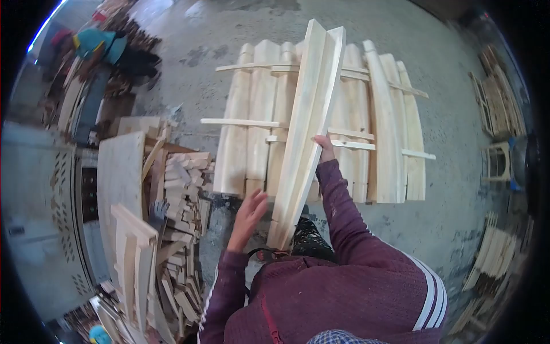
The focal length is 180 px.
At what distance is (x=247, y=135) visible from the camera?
0.69m

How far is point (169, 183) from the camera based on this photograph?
879 millimetres

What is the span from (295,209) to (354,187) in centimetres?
34.2

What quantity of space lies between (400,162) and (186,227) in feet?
3.53

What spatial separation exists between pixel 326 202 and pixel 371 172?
35.4 centimetres

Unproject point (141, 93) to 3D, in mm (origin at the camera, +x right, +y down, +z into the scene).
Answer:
(-1451, -908, 1453)

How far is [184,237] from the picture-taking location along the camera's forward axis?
2.850 ft

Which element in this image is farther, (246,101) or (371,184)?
(246,101)

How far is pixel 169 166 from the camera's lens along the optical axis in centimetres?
91.6

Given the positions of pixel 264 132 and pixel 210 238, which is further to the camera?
pixel 210 238

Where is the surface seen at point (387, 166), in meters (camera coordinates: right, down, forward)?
(0.414, -0.025, 0.518)

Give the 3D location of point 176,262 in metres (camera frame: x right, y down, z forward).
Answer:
(-0.534, 0.510, 0.819)

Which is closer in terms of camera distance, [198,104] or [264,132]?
[264,132]

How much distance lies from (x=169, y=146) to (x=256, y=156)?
1.868 ft

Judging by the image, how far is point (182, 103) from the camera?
142.5cm

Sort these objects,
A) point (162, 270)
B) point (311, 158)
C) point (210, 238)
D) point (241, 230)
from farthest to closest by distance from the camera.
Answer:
point (210, 238), point (162, 270), point (311, 158), point (241, 230)

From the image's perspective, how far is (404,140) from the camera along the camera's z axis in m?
0.58

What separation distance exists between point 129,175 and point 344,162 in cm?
90.0

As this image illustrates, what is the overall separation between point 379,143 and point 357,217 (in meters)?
0.34

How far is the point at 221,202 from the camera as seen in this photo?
137.1cm

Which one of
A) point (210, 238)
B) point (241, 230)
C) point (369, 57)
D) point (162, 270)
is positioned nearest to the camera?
point (241, 230)

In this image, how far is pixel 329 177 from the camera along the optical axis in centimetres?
41.9

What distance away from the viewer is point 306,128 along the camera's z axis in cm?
43.5
